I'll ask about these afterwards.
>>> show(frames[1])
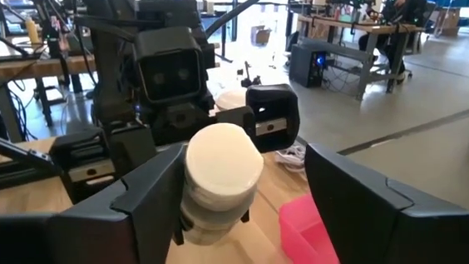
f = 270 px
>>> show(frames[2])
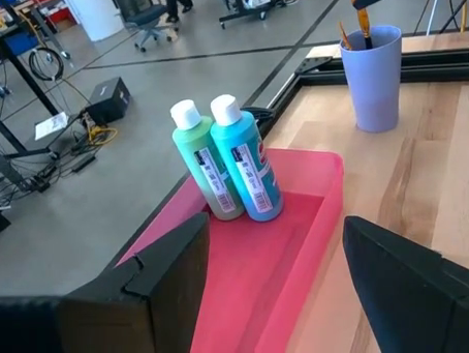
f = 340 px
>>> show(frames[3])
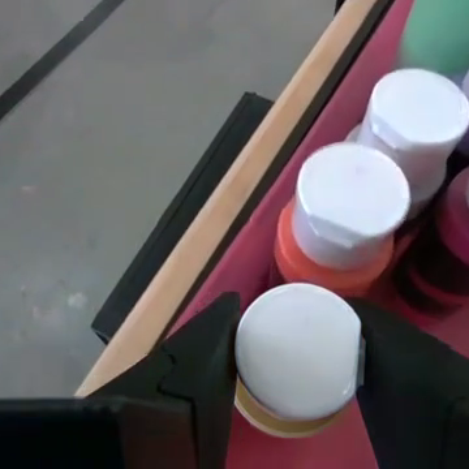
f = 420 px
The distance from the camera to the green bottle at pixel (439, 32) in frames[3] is 0.157m.
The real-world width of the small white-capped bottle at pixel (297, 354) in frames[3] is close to 0.024m.
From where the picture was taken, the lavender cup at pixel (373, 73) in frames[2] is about 0.425m away.
